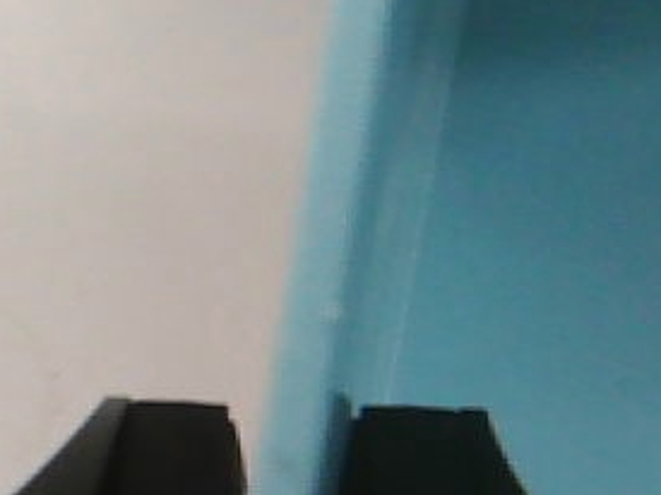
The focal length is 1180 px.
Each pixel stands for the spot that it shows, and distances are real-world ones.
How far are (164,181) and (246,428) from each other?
0.183 ft

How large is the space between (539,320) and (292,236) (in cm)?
5.8

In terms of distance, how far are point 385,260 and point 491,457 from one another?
0.117 m

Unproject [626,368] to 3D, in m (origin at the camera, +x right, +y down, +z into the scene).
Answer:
(0.053, 0.022, 0.217)

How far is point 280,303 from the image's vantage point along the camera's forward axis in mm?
252

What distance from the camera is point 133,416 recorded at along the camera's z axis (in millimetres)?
110

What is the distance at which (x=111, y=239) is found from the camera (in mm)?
254

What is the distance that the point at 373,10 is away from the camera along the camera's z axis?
224mm

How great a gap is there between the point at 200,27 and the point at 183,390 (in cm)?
7.8

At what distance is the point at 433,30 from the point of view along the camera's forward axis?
0.731 feet

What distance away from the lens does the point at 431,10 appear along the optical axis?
0.222 meters

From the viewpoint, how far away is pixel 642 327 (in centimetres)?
21.5

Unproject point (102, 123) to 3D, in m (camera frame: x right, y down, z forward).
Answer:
(-0.049, -0.027, 0.254)

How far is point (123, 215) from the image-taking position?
0.254 meters

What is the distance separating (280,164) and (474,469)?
0.511 ft

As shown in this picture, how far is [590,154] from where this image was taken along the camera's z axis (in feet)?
0.714

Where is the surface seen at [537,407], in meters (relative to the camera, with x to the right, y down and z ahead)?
(0.038, 0.030, 0.223)
